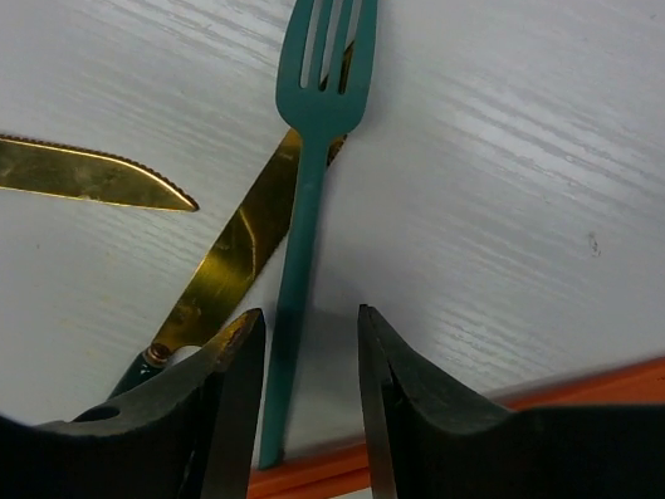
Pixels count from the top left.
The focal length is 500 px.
For the fingers to line up with the teal utensil at (x=327, y=111), the hand should shift 5 mm to the right.
For the fingertips to be even with the teal utensil at (x=327, y=111), the arm must advance 30 mm.
